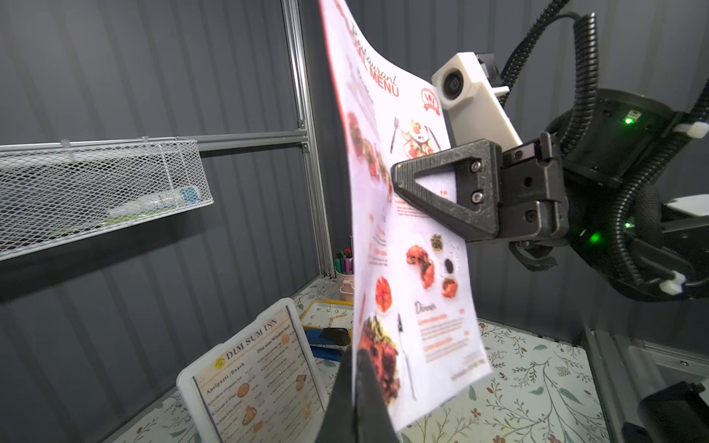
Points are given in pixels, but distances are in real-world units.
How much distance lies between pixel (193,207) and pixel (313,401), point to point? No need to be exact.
37 centimetres
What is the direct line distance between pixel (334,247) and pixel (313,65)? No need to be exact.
55 centimetres
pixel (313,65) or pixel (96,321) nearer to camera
Pixel (96,321)
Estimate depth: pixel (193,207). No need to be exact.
43 centimetres
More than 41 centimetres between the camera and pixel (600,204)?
No
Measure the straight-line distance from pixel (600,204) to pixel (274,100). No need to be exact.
72 centimetres
